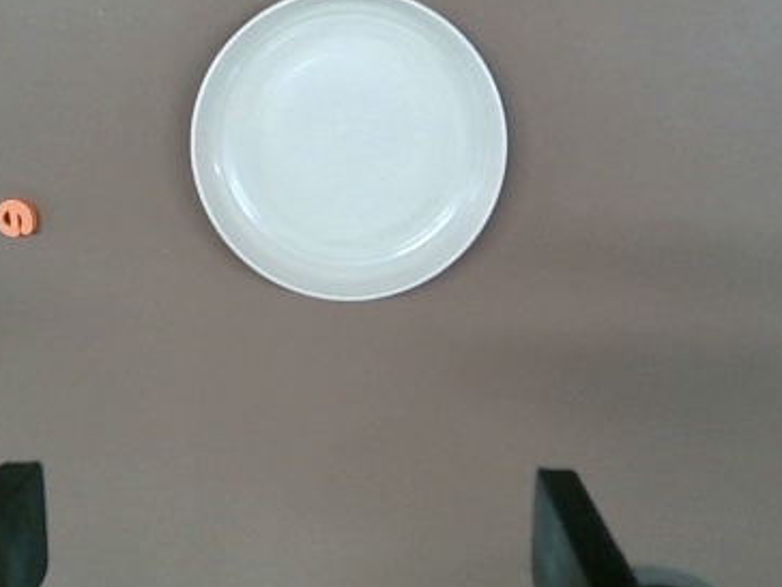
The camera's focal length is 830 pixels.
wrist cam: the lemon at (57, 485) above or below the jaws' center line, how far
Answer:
I can't answer that: there isn't a lemon in the photo.
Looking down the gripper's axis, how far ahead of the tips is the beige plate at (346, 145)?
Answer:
Only counting the approach direction, the beige plate at (346, 145) is forward of the fingertip plane by 15.2 in.
